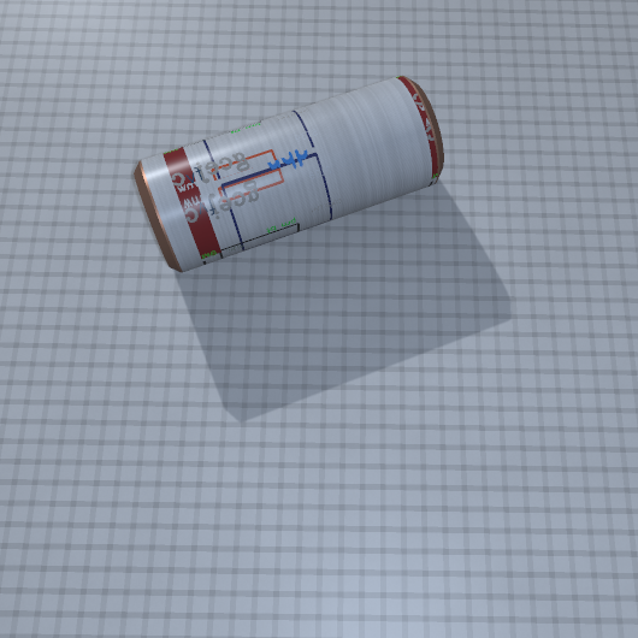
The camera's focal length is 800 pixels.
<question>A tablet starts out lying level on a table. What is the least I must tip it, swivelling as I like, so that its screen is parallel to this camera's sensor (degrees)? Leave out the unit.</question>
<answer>20</answer>
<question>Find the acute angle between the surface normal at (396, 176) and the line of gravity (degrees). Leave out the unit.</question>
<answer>67</answer>
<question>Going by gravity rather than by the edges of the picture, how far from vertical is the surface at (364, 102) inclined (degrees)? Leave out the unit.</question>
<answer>73</answer>
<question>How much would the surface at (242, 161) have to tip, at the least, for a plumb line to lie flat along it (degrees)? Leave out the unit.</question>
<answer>86</answer>
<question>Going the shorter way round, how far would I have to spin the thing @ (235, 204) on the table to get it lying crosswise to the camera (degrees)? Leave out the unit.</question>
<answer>21</answer>
